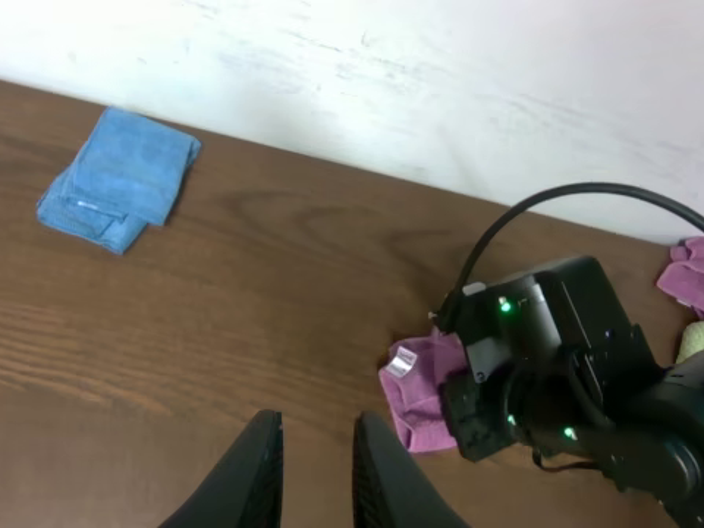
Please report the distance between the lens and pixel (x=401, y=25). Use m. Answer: 0.504 metres, roughly.
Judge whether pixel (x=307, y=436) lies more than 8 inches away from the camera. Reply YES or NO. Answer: YES
